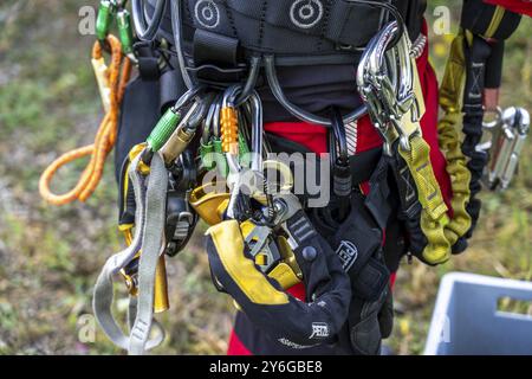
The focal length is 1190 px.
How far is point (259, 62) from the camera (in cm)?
147.5
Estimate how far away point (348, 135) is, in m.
1.548
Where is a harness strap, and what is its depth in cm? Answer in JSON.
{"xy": [150, 256], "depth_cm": 149.0}
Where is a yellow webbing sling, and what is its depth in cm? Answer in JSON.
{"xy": [454, 139], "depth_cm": 176.3}
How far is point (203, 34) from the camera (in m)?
1.462
